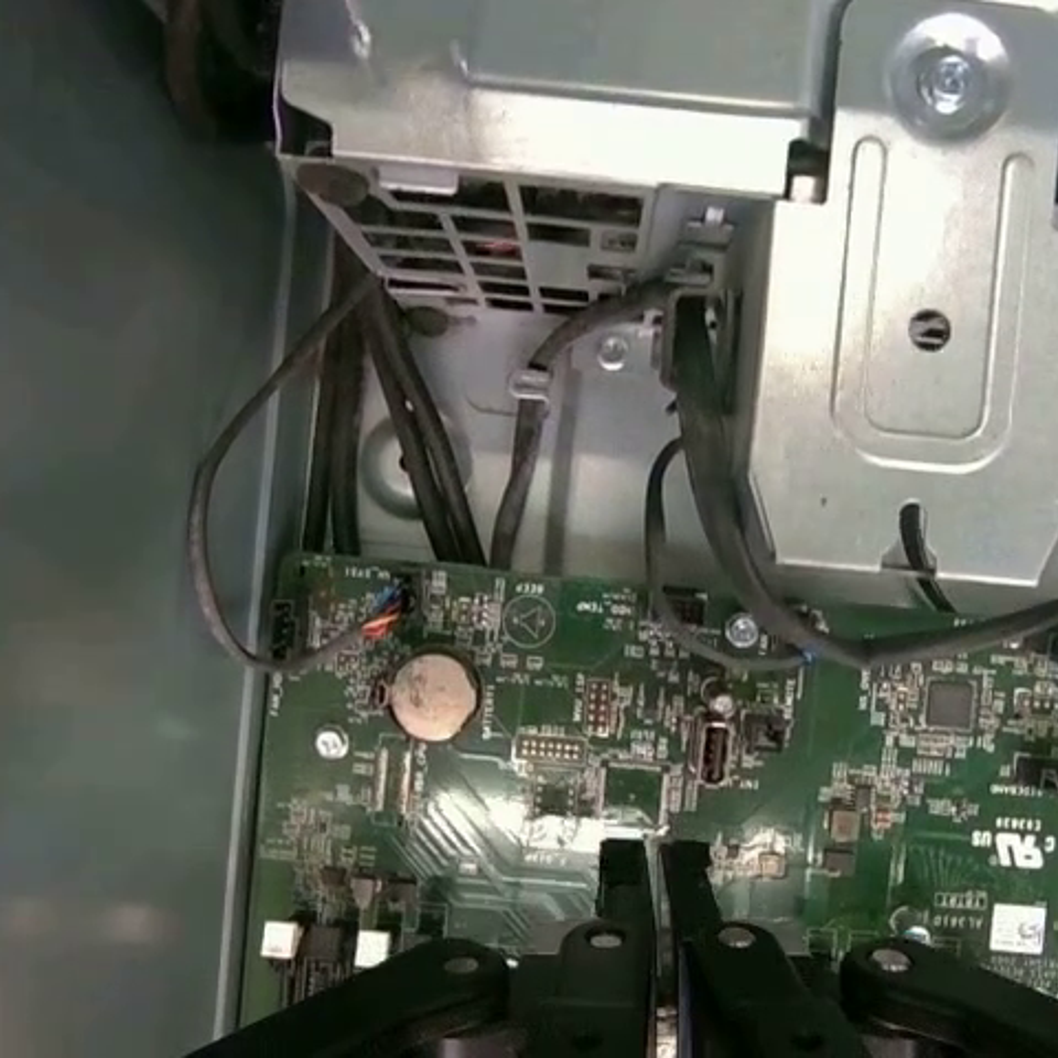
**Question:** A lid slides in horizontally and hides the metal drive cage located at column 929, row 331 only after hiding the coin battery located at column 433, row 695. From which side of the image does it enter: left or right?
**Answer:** left

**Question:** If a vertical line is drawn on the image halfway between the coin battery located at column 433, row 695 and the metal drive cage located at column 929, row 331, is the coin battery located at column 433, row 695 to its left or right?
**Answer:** left

